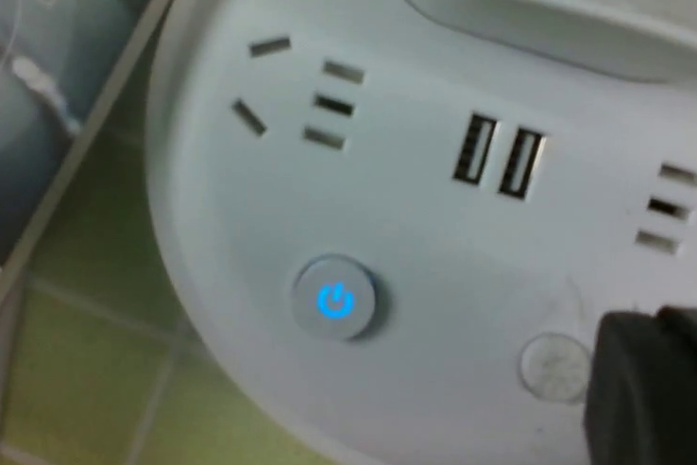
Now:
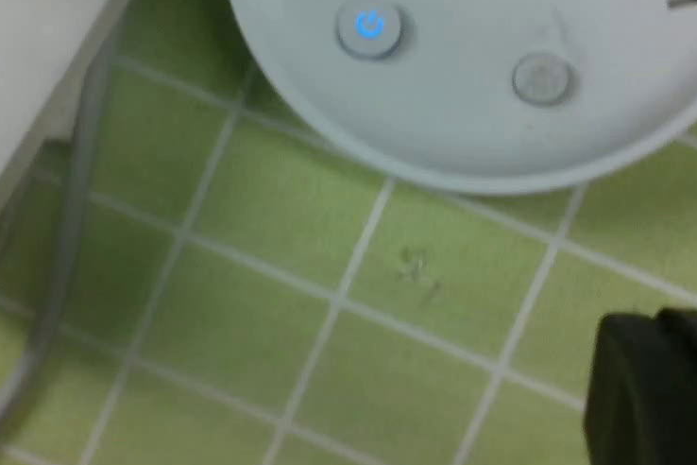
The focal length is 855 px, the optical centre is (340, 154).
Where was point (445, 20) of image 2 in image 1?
[429, 285]
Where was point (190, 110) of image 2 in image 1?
[119, 341]
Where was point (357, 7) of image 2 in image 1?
[317, 271]
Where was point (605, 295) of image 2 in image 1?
out of view
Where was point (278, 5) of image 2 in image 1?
[217, 261]
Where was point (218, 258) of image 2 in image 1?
out of view
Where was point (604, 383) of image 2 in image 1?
on the gripper
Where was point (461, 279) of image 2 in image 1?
out of view
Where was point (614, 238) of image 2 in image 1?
out of view
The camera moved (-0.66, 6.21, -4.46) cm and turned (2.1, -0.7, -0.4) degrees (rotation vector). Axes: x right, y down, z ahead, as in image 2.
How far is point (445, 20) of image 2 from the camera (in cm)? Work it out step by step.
Match in image 1: (429, 285)
Lens distortion: small
Corrected for the turn = (429, 285) rotated by (-2.1, 0.7, 0.4) degrees = (439, 318)
Disparity in y = 318 − 20 = 298 px
Pixels from centre = 318 − 154 = 164 px
Depth = (focal length × move down − pixels from centre × move ahead) ÷ disparity = (855 × 6.21 − 164 × (-4.46)) ÷ 298 = (5309.55 − (-731.44)) ÷ 298 = 6040.99 ÷ 298 = 20.3 cm
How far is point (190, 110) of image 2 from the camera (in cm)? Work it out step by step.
Match in image 1: (119, 341)
Lens distortion: small
Corrected for the turn = (119, 341) rotated by (-2.1, 0.7, 0.4) degrees = (127, 372)
Disparity in y = 372 − 110 = 262 px
Pixels from centre = 372 − 154 = 218 px
Depth = (focal length × move down − pixels from centre × move ahead) ÷ disparity = (855 × 6.21 − 218 × (-4.46)) ÷ 262 = (5309.55 − (-972.28)) ÷ 262 = 6281.83 ÷ 262 = 24.0 cm
